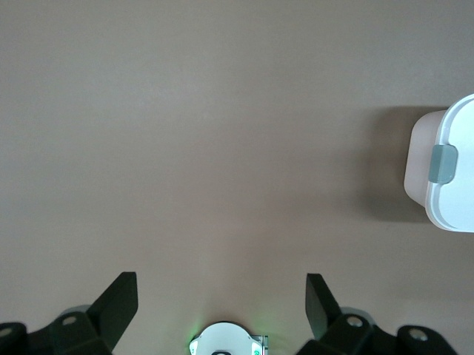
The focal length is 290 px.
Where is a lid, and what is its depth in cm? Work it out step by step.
Location: (449, 197)
Opposite edges: (449, 108), (449, 229)
Span in the image = 229 - 108 = 121 px
Physical span ~ 21.1 cm
Depth = focal length * physical span / span in the image = 290 * 21.1 / 121 = 50.6 cm
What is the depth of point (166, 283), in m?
0.720
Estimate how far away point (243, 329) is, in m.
0.738
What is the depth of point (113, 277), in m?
0.723
